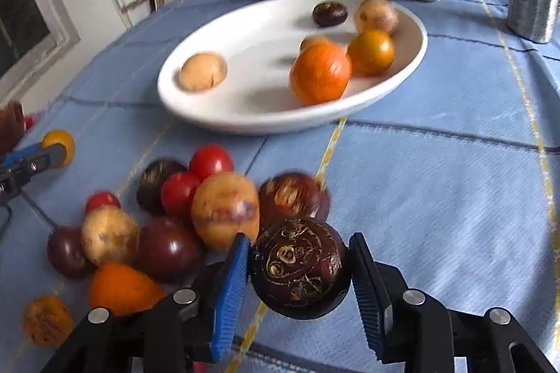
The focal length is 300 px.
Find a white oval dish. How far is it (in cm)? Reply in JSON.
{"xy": [257, 38], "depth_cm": 33.1}
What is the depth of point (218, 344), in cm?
6.3
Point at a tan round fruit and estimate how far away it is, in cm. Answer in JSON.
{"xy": [225, 206], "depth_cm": 13.8}
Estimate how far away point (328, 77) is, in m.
0.191
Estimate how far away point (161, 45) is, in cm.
42.2
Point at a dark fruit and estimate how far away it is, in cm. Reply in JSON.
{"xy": [297, 262], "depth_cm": 10.0}
